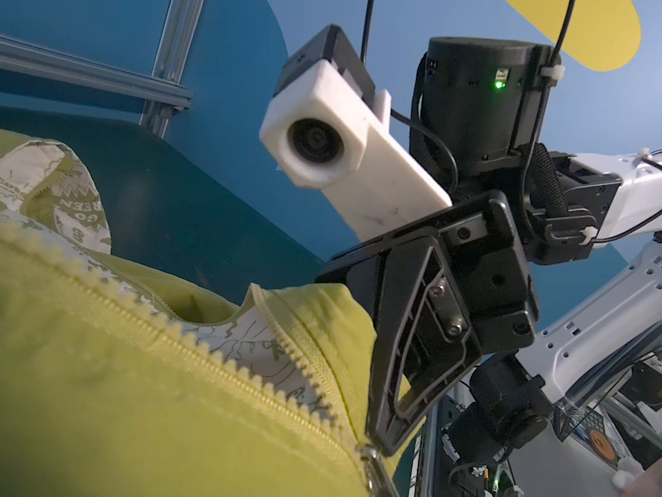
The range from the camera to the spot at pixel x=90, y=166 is 54.3 centimetres.
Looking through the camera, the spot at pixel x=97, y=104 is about 67.7 centimetres away.
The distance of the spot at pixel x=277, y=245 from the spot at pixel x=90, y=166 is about 27.5 centimetres.
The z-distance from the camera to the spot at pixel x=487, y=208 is 15.6 centimetres.
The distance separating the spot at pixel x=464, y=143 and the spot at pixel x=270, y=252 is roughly 44.8 centimetres.
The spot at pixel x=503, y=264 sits 15.7 centimetres from the camera.
